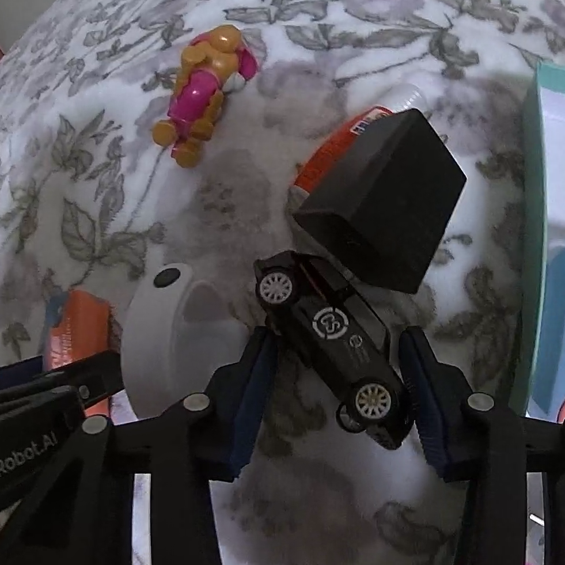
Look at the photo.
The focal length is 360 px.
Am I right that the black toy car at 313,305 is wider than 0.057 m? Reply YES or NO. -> NO
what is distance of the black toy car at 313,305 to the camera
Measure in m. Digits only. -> 0.10
